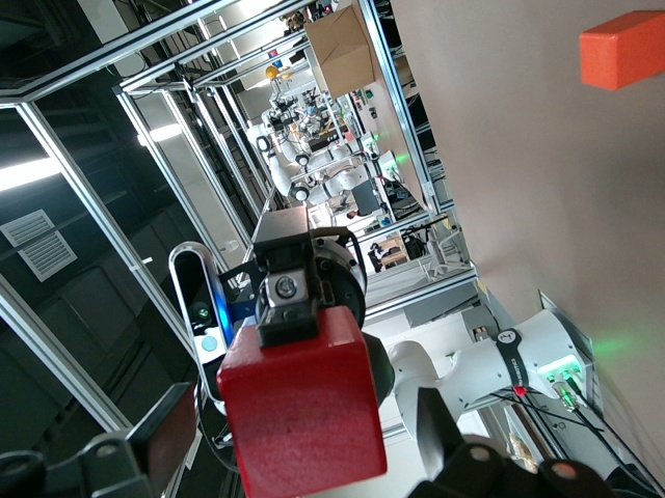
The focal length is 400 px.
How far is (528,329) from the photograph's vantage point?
85.2 centimetres

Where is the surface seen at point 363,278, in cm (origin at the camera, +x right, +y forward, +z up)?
(2.2, 31.6, -2.2)

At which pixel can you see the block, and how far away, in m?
(301, 416), 0.160 m

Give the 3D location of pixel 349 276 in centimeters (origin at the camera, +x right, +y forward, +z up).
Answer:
(1.0, 28.8, -1.8)

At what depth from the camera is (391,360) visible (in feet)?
3.06

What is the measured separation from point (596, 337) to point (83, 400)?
3.902 ft

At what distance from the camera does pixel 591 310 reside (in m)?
0.70

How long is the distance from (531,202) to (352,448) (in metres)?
0.74

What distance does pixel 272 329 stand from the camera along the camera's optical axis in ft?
0.55

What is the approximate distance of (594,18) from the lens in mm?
427

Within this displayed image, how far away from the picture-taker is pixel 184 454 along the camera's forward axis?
0.462 feet

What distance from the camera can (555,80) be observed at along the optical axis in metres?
0.54

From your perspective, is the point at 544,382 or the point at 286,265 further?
the point at 544,382

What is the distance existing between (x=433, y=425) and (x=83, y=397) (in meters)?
1.18

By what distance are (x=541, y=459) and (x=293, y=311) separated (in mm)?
1752

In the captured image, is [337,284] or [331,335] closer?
[331,335]

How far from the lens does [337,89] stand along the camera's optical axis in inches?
79.32

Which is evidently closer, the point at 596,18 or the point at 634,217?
the point at 596,18
